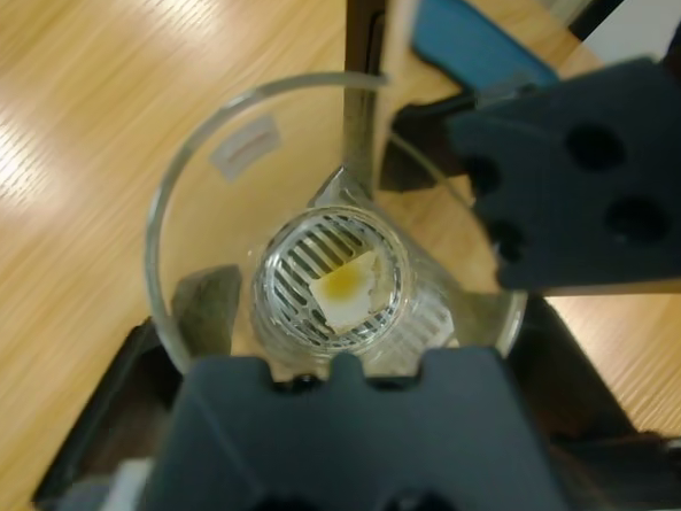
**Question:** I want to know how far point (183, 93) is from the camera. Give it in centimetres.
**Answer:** Looking through the camera, point (183, 93) is about 18.4 centimetres away.

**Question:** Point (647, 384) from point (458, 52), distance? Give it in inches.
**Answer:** Point (647, 384) and point (458, 52) sit about 7.8 inches from each other.

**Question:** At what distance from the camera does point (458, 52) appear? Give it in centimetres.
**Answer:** The range from the camera to point (458, 52) is 18.8 centimetres.

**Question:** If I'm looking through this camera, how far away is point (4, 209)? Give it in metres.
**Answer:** The range from the camera to point (4, 209) is 0.173 metres.

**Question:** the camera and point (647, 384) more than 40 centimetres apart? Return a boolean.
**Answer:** false

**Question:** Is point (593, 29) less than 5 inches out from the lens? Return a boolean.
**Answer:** false

